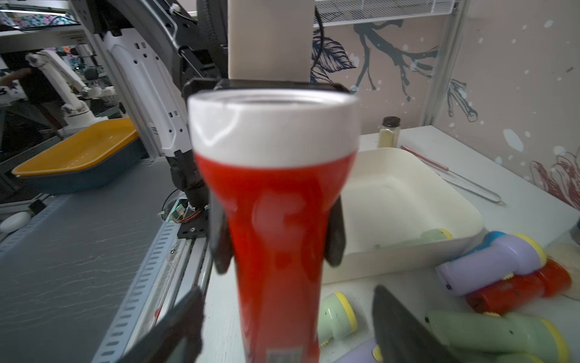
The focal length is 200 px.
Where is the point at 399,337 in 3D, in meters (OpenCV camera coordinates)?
(0.043, 0.057, 0.080)

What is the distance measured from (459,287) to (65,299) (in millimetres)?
610

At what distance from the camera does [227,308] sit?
314mm

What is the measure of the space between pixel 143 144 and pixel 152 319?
2.591 feet

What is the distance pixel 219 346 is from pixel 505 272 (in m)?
0.385

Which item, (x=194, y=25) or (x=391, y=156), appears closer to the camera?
(x=194, y=25)

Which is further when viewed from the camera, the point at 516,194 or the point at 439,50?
the point at 439,50

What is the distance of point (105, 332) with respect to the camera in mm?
302

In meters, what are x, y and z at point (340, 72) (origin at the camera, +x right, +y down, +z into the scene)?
(0.173, -0.328, 0.674)

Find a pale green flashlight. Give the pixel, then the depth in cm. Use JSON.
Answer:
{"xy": [433, 235], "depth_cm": 32.7}

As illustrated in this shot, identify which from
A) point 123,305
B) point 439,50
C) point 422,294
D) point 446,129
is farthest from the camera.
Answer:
point 446,129

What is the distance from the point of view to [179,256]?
1.296ft

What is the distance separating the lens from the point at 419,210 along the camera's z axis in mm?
422

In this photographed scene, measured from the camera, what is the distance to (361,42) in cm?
63.2

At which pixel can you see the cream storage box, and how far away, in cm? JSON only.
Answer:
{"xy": [393, 260], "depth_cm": 29.6}

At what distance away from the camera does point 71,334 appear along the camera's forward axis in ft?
1.002

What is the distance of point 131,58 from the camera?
31.5 centimetres

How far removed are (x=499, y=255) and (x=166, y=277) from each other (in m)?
0.509

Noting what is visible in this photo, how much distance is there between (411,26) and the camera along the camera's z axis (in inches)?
24.40
